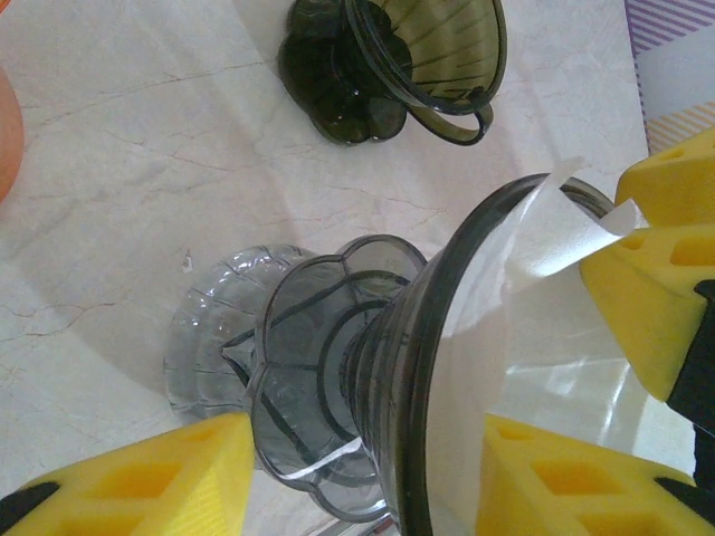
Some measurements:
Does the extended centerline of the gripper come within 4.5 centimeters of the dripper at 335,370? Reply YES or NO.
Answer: YES
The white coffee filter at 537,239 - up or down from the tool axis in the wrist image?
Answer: up
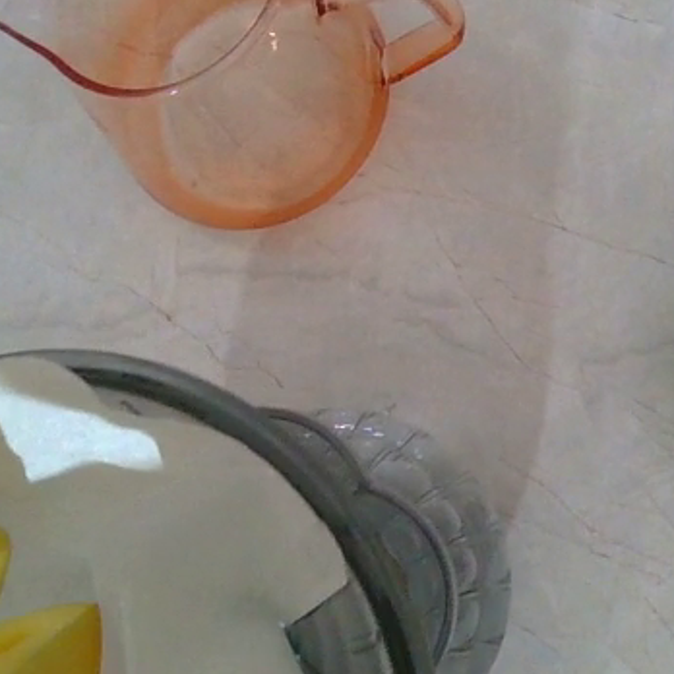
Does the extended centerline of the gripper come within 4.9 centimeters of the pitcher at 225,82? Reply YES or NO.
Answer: NO
